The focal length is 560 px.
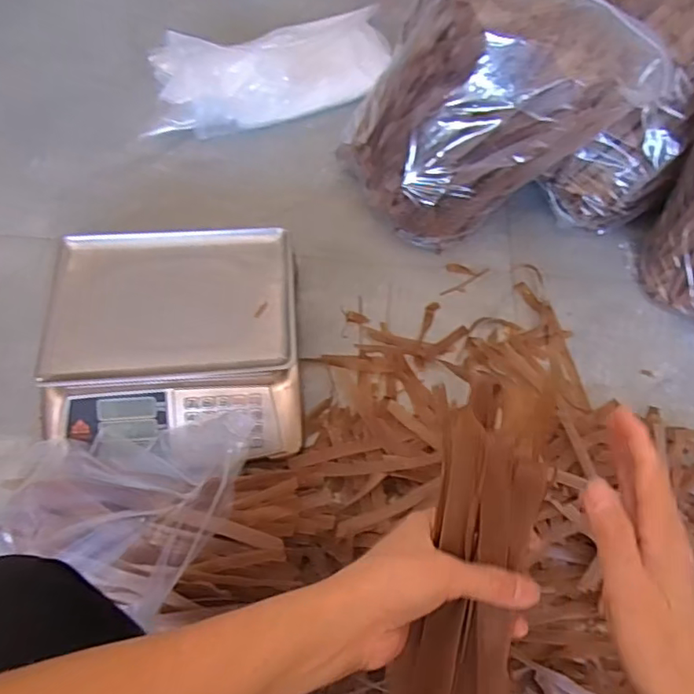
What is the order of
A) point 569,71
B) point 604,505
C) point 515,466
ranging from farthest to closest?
point 569,71, point 515,466, point 604,505

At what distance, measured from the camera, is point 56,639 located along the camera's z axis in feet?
1.110

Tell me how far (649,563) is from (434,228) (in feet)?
2.326

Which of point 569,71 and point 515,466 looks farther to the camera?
point 569,71

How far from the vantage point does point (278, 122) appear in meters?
1.053

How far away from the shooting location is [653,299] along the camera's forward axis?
0.890 meters

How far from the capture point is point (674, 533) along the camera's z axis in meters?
0.271

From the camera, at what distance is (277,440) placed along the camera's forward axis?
751mm

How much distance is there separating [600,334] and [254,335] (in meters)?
0.543

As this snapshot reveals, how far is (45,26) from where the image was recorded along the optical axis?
1.234m

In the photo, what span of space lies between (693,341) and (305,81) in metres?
0.813

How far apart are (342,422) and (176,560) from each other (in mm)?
343

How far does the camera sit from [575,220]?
0.935m

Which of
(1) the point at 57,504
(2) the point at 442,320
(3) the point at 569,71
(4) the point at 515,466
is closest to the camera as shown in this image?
(4) the point at 515,466

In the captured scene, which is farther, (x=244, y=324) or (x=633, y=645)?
(x=244, y=324)

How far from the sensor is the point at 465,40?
74.9 centimetres

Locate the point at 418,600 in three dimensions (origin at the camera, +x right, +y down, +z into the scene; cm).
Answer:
(4.0, 14.0, 30.1)

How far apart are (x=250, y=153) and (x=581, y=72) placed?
1.870ft

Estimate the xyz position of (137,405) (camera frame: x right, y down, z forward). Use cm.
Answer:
(-27.1, 7.6, 73.9)

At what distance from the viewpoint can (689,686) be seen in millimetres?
242

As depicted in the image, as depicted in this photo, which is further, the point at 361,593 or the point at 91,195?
the point at 91,195

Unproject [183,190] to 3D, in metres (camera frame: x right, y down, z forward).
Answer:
(-0.282, -0.271, 0.993)

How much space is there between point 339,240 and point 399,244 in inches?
4.07
